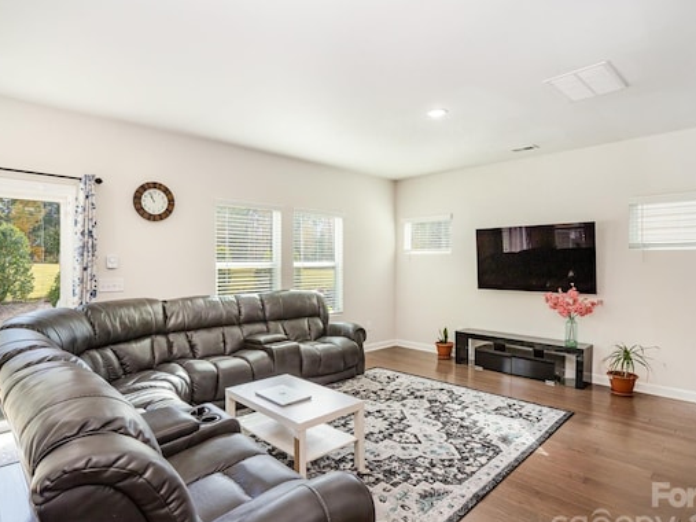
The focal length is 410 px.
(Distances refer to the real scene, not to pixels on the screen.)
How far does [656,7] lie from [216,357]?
3937mm

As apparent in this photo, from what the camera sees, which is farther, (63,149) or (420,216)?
(420,216)

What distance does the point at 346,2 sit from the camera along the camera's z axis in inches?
81.9

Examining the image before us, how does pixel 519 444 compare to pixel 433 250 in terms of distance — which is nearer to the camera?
pixel 519 444

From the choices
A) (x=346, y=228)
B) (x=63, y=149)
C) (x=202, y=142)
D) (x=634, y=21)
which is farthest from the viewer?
(x=346, y=228)

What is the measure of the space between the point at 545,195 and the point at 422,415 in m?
3.13

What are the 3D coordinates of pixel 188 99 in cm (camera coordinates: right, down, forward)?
(-129, -131, 334)

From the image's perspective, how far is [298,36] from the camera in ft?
7.84

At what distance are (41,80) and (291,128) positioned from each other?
1947 millimetres

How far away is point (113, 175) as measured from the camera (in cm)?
387

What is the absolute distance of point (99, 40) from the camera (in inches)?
96.8

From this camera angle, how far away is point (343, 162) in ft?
17.8

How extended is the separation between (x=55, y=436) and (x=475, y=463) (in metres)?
2.54

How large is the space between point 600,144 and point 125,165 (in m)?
4.95

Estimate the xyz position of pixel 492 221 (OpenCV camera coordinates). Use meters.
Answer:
(1.94, -0.52, 5.43)

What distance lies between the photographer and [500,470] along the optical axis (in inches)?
102

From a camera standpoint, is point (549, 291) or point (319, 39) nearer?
point (319, 39)

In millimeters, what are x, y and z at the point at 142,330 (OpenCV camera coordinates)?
(-1808, 613, 3583)

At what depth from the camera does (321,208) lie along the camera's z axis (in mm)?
5630

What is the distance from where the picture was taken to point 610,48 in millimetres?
2497

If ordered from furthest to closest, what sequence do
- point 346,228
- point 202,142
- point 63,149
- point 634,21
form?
point 346,228, point 202,142, point 63,149, point 634,21

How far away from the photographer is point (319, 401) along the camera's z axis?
267 cm

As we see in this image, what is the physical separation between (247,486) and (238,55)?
2456 mm
